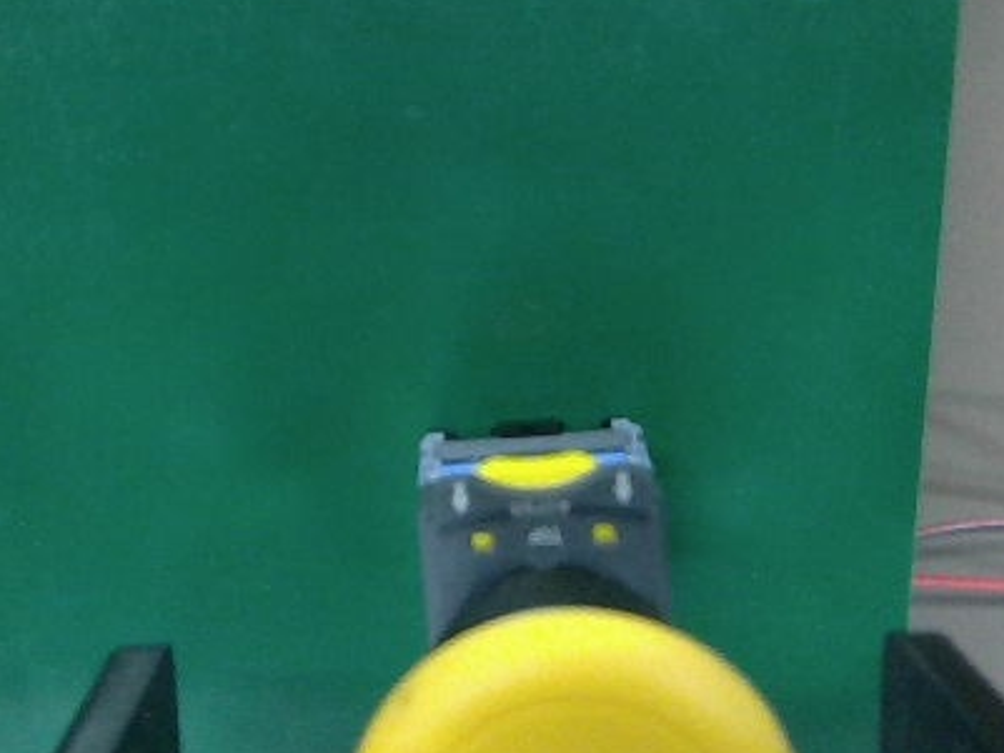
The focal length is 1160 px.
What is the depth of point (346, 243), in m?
0.163
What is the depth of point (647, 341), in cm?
16.4
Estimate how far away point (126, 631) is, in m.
0.171
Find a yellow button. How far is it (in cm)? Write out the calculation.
Pixel: (527, 471)
Opposite edges: (479, 476), (594, 467)
Size in the image = sqrt((594 - 479)**2 + (476 - 467)**2) = 115 px
Actual size ~ 1.5 cm
Distance = focal length * actual size / size in the image = 1160 * 1.5 / 115 = 15.1 cm
